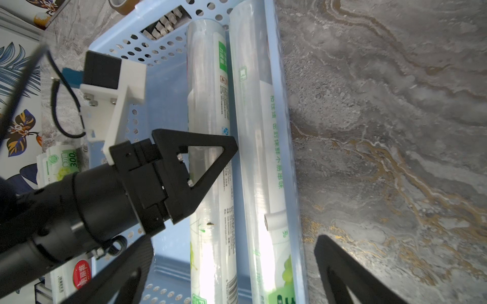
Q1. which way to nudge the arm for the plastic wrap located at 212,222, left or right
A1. Left

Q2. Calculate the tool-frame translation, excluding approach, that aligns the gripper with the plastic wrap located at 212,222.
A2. Left 2.6 cm; down 4.7 cm

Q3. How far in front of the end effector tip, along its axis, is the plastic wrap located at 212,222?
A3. 5.8 cm

